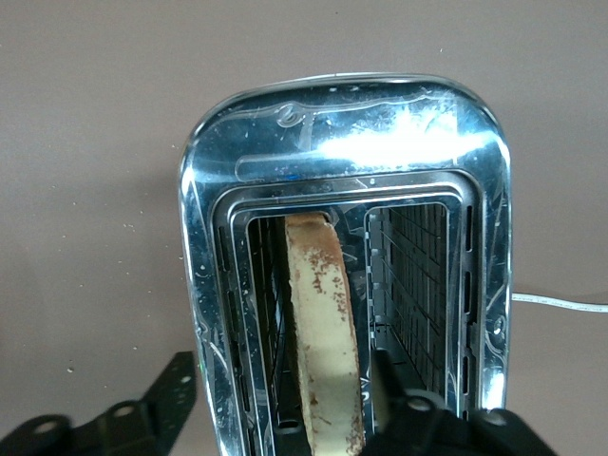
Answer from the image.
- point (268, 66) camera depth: 31.6 cm
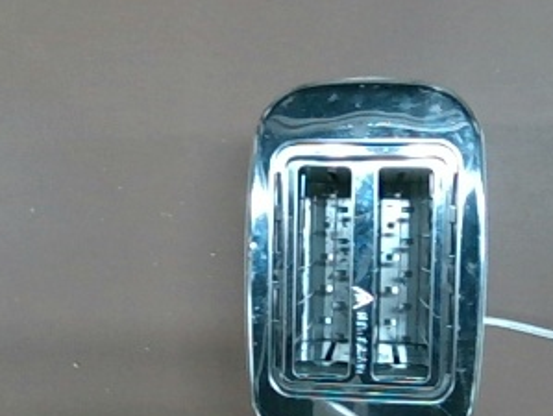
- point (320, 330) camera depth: 51.8 cm
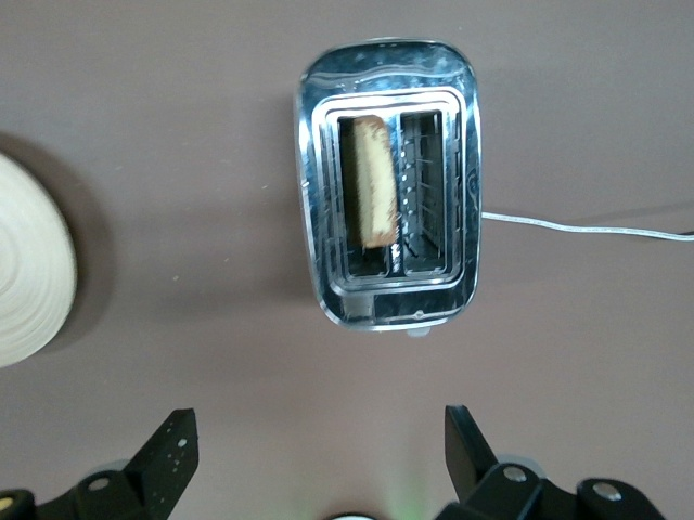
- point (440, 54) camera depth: 33.0 cm
